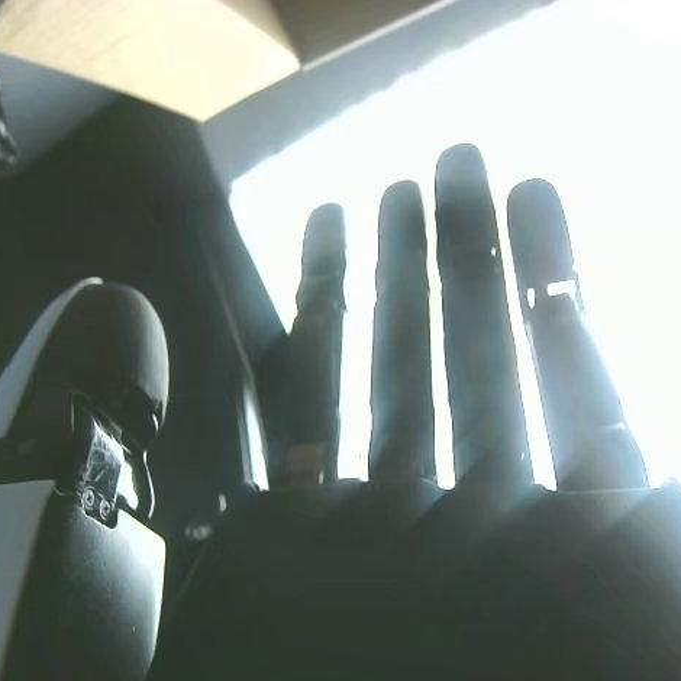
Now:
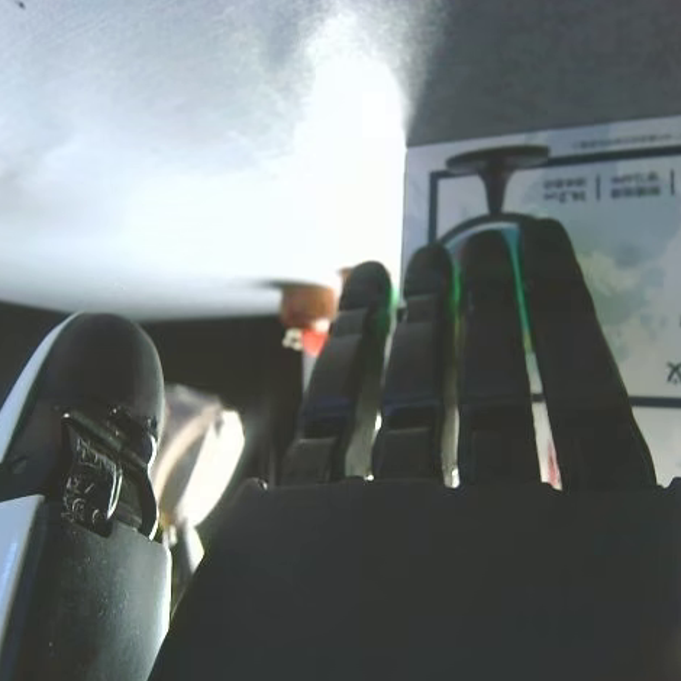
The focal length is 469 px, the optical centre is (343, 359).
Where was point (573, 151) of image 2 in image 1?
out of view
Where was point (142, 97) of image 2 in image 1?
out of view
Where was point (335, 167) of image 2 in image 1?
out of view
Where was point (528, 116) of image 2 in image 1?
out of view
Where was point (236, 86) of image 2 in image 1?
out of view
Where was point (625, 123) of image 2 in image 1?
out of view
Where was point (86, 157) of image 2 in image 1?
out of view
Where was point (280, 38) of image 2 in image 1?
out of view
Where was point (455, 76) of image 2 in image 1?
out of view
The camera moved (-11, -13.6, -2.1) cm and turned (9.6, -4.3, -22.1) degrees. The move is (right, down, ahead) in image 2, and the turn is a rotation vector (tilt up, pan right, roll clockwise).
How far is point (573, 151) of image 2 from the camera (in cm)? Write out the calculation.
Same point in image 1: out of view, so can't triangulate
Depth by eye ≈ 15.4 cm
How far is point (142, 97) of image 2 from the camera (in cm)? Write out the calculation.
Same point in image 1: out of view, so can't triangulate
Depth by eye ≈ 16.1 cm
